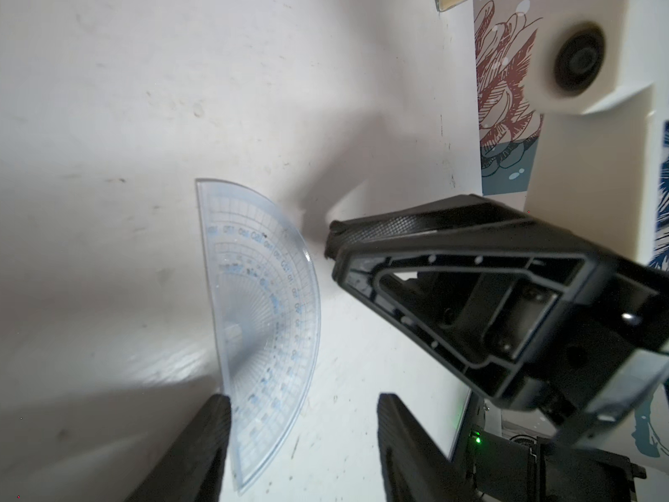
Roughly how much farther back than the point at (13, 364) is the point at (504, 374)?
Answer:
by 57 millimetres
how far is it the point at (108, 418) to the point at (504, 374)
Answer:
Estimated: 127 millimetres.
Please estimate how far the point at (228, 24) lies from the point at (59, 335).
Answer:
My estimate is 103 millimetres.
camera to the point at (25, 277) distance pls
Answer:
About 54 millimetres from the camera.
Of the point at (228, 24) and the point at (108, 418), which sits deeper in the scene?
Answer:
The point at (228, 24).
